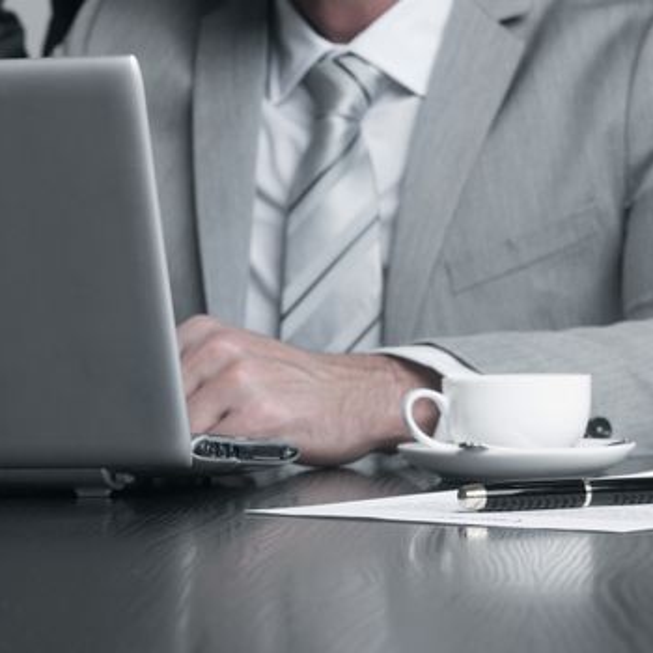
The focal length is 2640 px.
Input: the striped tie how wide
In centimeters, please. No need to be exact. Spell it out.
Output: Seven centimetres.
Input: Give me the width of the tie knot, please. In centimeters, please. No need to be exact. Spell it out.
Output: Five centimetres.
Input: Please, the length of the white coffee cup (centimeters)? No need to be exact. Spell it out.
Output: Eleven centimetres.
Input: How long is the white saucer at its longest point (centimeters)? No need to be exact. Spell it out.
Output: Twelve centimetres.
